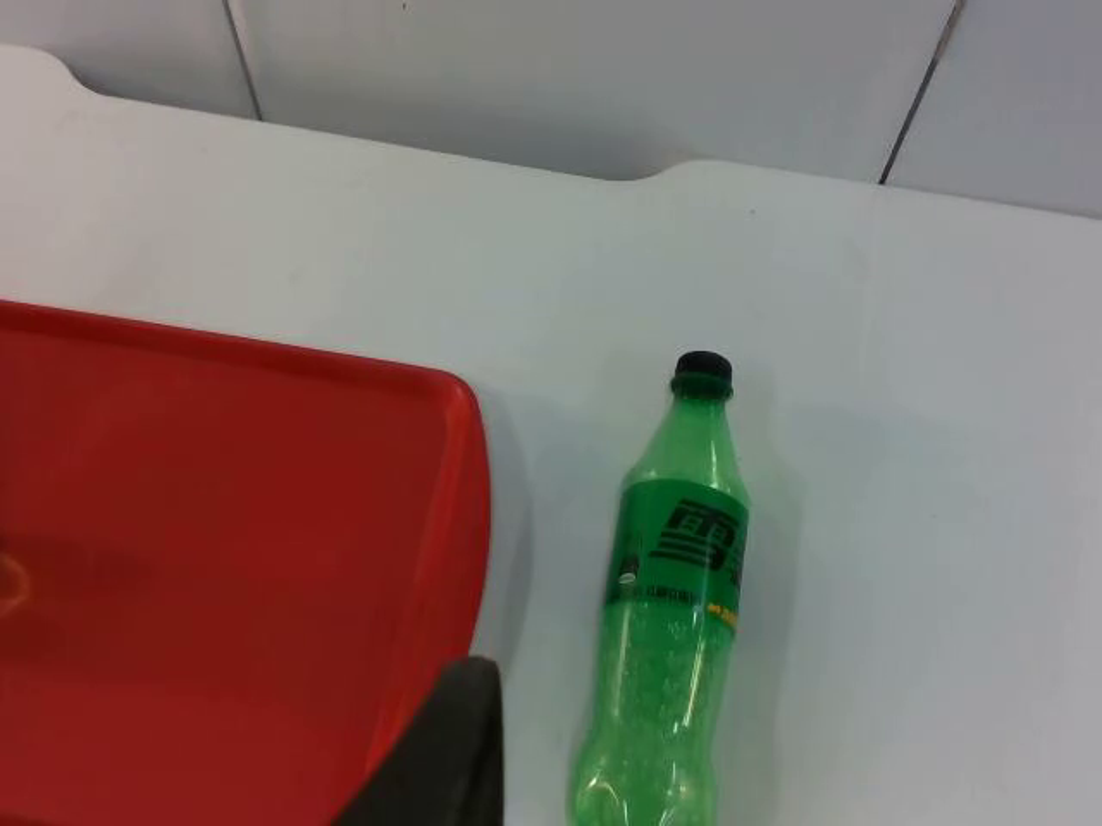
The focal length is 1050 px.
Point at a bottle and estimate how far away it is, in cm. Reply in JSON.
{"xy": [644, 773], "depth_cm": 42.5}
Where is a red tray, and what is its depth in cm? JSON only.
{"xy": [247, 523], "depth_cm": 52.3}
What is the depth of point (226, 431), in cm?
54.7
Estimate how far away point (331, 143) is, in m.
0.65
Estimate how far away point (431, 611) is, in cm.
49.7
